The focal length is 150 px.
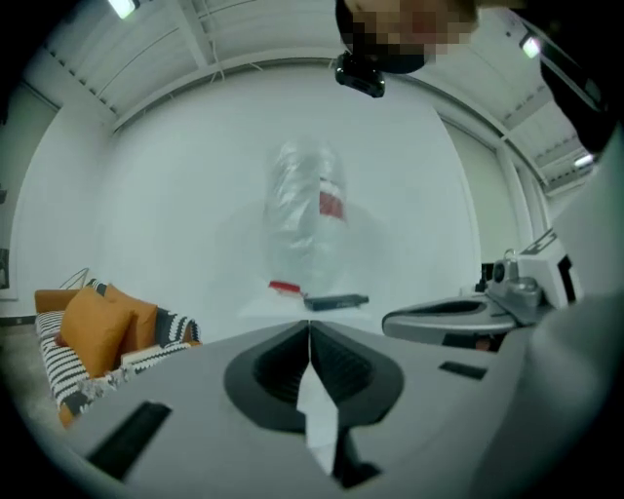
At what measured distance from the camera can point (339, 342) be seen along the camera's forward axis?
0.233 ft

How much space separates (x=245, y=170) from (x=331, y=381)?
33.58 inches

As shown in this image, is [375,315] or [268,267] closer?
[268,267]

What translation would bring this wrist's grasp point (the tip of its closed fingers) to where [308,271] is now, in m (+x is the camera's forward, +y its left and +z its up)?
(0.227, 0.016, 0.005)

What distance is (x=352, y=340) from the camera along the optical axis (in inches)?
2.77

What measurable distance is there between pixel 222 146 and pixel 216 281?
0.77 m

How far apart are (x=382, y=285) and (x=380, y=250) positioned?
0.15 metres

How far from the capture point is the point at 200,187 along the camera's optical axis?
0.66 metres

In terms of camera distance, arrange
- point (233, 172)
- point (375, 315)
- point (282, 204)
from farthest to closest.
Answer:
point (233, 172), point (375, 315), point (282, 204)

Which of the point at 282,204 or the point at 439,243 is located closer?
the point at 282,204

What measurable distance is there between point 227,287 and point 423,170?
121.7 cm

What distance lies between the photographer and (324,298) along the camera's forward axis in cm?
32.6

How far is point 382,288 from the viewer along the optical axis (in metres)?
0.59

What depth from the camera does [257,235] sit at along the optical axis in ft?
2.05

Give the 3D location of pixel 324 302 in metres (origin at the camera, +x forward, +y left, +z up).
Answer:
(0.302, -0.026, -0.111)

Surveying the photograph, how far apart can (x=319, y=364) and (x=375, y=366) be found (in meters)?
0.06

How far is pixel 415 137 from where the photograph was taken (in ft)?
2.32

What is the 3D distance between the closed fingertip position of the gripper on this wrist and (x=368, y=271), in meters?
0.55

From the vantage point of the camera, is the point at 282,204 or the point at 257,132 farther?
the point at 257,132

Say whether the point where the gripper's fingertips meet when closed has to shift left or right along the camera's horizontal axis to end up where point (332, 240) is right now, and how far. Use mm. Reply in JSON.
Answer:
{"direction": "right", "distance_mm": 44}

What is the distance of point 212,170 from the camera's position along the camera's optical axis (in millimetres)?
671

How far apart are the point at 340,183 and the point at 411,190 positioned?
20.47 inches

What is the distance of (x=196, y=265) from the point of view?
2.002 feet

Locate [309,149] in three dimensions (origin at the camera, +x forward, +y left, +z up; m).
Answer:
(0.360, 0.006, 0.280)

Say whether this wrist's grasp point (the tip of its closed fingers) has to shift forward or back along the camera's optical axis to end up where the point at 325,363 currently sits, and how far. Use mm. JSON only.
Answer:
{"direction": "back", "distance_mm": 27}

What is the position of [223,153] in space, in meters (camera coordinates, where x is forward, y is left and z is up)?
(0.683, 0.507, 0.560)

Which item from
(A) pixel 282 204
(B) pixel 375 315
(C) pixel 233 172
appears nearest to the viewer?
(A) pixel 282 204
